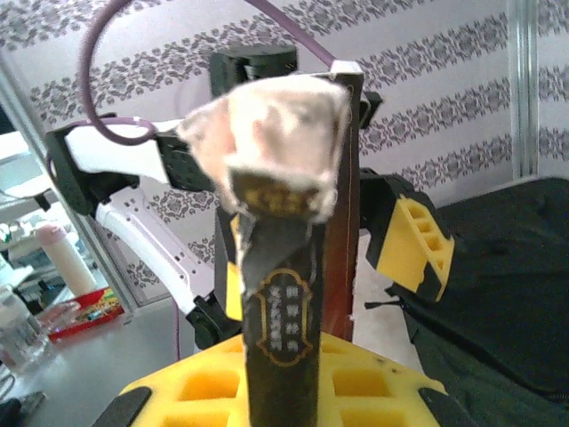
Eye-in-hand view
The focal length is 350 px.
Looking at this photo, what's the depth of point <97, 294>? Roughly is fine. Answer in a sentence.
It's roughly 91 centimeters from the lens.
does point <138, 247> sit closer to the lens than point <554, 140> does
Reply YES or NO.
YES
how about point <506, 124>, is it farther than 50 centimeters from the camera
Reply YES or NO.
YES
